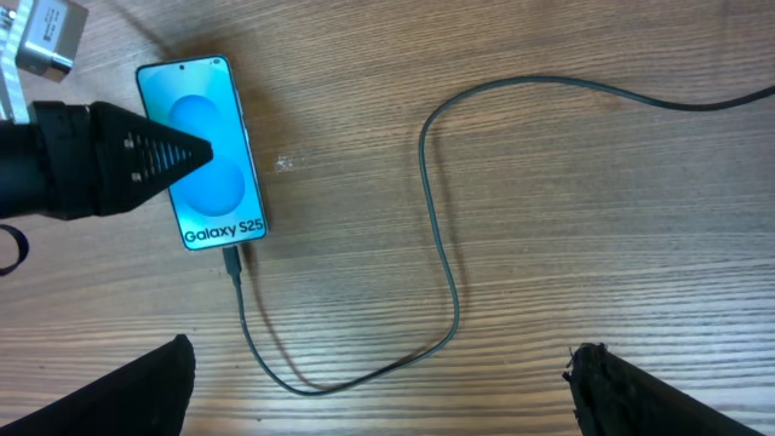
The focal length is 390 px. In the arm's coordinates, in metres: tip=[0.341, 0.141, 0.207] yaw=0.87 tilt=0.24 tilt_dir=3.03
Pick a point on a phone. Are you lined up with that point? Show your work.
Phone: pixel (189, 97)
Going straight down, the gripper lands at: (423, 197)
Offset right in the picture: about -0.175 m
Offset up in the picture: about 0.076 m
Picture right, in the arm's axes = (cos(yaw), sin(yaw)) = (cos(0.87), sin(0.87)) = (0.645, 0.764)
Picture up, in the arm's axes = (-sin(yaw), cos(yaw)) = (-0.764, 0.645)
Move = offset right * picture right + offset up * picture up = -0.175 * (0.645, 0.764) + 0.076 * (-0.764, 0.645) = (-0.171, -0.085) m
New position = tip + move = (0.341, 0.141) + (-0.171, -0.085) = (0.170, 0.056) m
Length of the move = sqrt((-0.171)^2 + (-0.085)^2) = 0.191 m
Lined up (within 0.02 m)? 0.191 >= 0.02, so no
